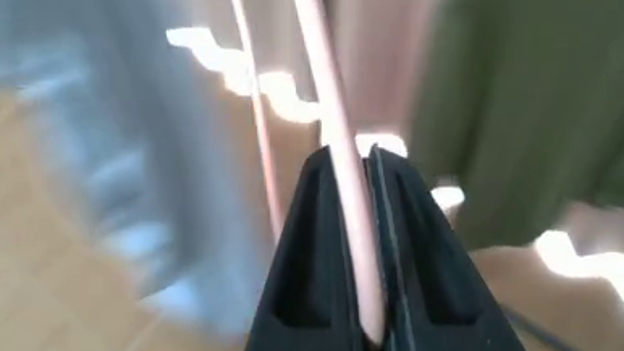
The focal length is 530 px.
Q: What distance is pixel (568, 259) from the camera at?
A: 1131 mm.
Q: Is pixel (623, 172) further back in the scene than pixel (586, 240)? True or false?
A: False.
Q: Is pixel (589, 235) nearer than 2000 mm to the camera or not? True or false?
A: True.
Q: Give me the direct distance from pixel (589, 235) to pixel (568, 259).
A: 71 mm.
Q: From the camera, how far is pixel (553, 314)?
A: 1105 mm.
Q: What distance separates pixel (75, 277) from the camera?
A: 1261 mm.
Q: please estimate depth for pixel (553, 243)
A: 1164 mm.
